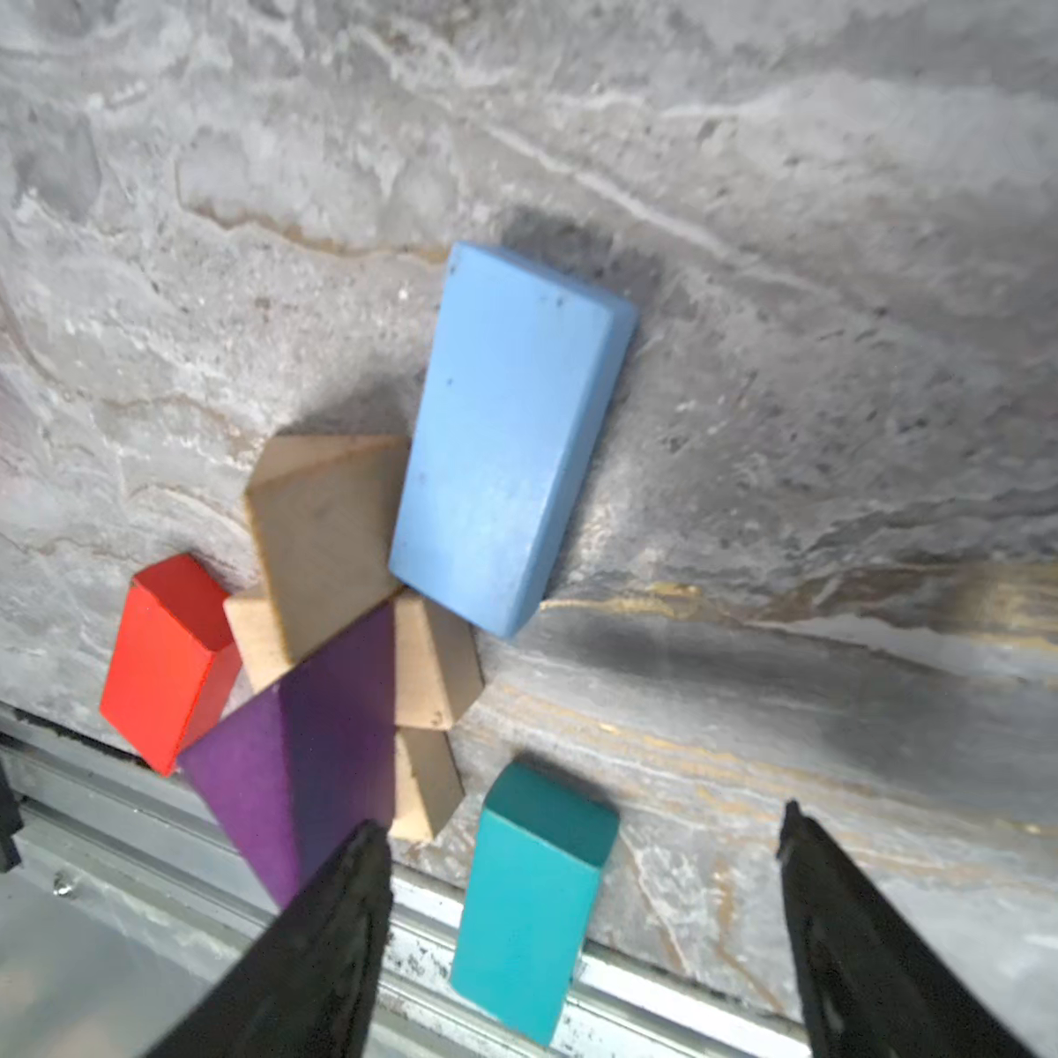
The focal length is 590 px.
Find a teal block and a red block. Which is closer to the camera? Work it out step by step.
Teal block: at (531, 897), depth ≈ 13.0 cm
Red block: at (168, 659), depth ≈ 15.5 cm
Depths: 13.0 < 15.5
Closer: teal block
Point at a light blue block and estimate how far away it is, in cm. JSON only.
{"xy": [513, 440], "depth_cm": 10.2}
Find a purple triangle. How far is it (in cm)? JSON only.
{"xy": [311, 752], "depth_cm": 10.9}
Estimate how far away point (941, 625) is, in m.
0.10
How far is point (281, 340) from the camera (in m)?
0.13
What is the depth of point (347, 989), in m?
0.08
